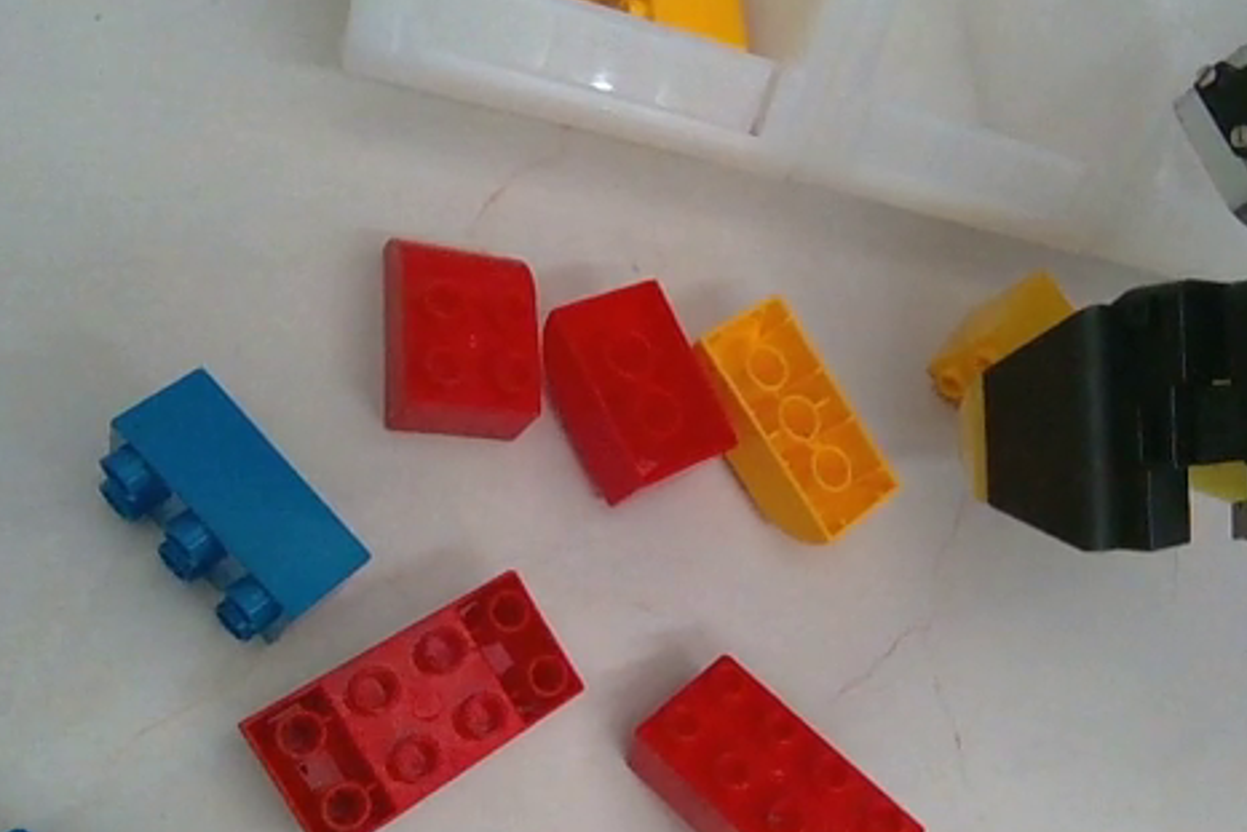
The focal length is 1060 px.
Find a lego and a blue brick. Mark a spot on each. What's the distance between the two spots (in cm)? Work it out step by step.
Lego: pixel (780, 806), depth ≈ 23.3 cm
Blue brick: pixel (191, 469), depth ≈ 19.1 cm
Offset in the image plane ≈ 13.0 cm
Depth offset = 23.3 − 19.1 = 4.2 cm
Distance = √(offset in the image plane² + depth offset²) = √(13.0² + 4.2²) = 13.7 cm
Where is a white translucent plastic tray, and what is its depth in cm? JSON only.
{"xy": [978, 49], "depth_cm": 39.3}
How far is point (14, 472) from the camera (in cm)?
20.3
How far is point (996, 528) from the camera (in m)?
0.343
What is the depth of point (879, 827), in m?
0.237
